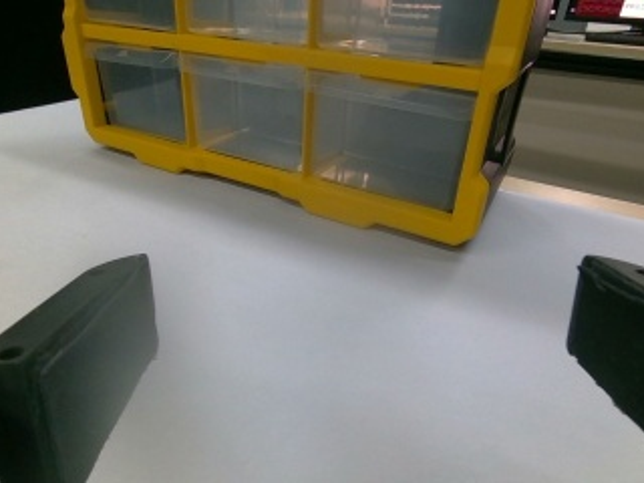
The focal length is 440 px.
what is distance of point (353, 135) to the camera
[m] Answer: 0.317m
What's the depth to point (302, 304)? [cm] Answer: 24.7cm
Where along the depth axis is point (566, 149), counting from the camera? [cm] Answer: 132.9cm
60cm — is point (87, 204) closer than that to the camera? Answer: Yes
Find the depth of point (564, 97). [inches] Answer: 49.9in
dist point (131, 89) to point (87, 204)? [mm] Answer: 131mm
